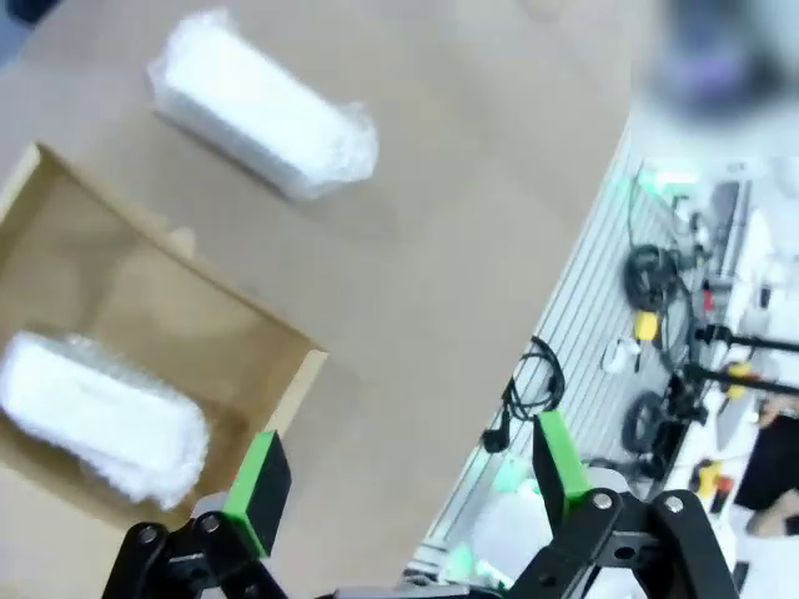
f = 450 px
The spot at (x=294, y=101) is 3.1 inches above the table.
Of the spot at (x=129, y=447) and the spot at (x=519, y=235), the spot at (x=129, y=447) is higher.
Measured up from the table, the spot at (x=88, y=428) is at 3.4 inches.
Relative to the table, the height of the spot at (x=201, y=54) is 3.2 inches.
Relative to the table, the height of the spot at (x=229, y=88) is 3.1 inches.
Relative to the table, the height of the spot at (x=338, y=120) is 3.1 inches.
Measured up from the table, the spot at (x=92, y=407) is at 3.2 inches.
